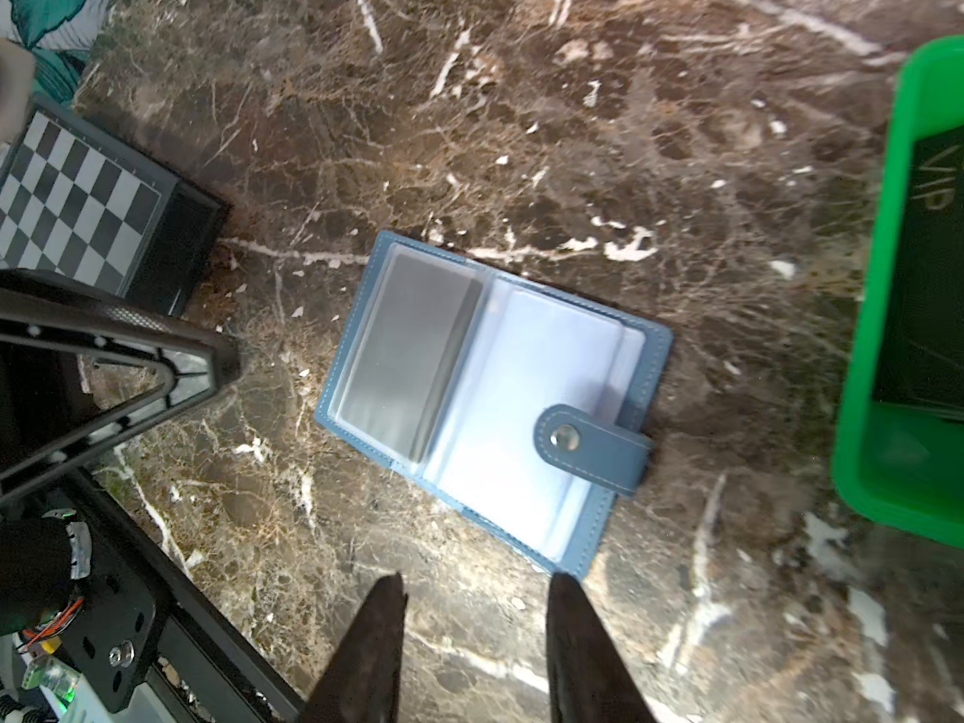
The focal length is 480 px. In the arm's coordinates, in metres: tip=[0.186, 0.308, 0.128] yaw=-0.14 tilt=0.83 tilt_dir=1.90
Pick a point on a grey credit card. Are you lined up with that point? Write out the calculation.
Grey credit card: at (406, 342)
Where the gripper would land, going straight down: (589, 529)
Error right in the picture ≈ -0.084 m
Error up in the picture ≈ 0.079 m
Picture right, in the arm's axes = (cos(yaw), sin(yaw)) = (cos(-0.14), sin(-0.14)) = (0.990, -0.140)
Picture up, in the arm's axes = (-sin(yaw), cos(yaw)) = (0.140, 0.990)
Move = error right * picture right + error up * picture up = -0.084 * (0.990, -0.140) + 0.079 * (0.140, 0.990) = (-0.072, 0.090) m
Goal = tip + move = (0.186, 0.308) + (-0.072, 0.090) = (0.114, 0.398) m
Distance to move = sqrt((-0.072)^2 + 0.090^2) = 0.115 m
Lined up (within 0.02 m)? 0.115 >= 0.02, so no
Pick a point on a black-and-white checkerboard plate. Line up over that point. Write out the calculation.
Black-and-white checkerboard plate: at (75, 202)
Where the gripper would land, going straight down: (589, 529)
Error right in the picture ≈ -0.356 m
Error up in the picture ≈ 0.201 m
Picture right, in the arm's axes = (cos(yaw), sin(yaw)) = (cos(-0.14), sin(-0.14)) = (0.990, -0.140)
Picture up, in the arm's axes = (-sin(yaw), cos(yaw)) = (0.140, 0.990)
Move = error right * picture right + error up * picture up = -0.356 * (0.990, -0.140) + 0.201 * (0.140, 0.990) = (-0.324, 0.249) m
Goal = tip + move = (0.186, 0.308) + (-0.324, 0.249) = (-0.138, 0.557) m
Distance to move = sqrt((-0.324)^2 + 0.249^2) = 0.409 m
Lined up before moving (within 0.02 m)? 0.409 >= 0.02, so no
